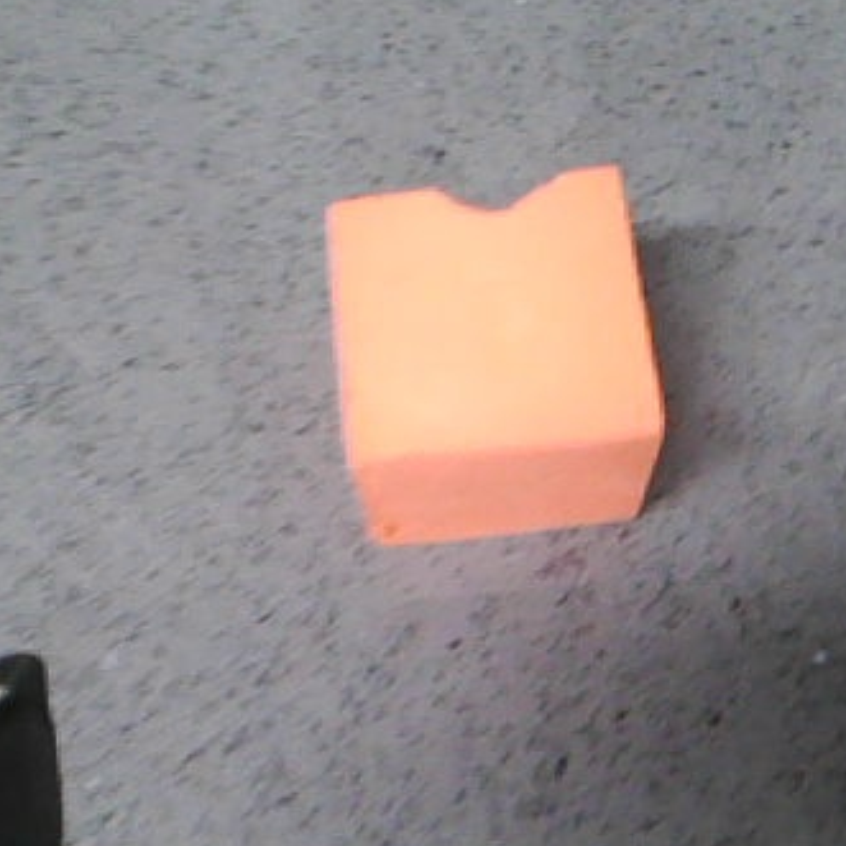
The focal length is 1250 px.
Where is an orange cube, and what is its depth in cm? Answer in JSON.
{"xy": [502, 399], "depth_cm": 23.7}
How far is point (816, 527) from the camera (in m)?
0.287
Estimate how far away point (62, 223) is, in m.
0.324
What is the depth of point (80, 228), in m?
0.323
